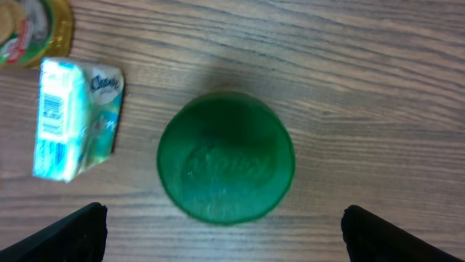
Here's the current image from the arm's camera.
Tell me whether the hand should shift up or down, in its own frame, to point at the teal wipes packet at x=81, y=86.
up
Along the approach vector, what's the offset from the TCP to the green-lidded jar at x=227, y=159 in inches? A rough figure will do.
1 inch
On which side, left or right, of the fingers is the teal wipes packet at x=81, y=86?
left
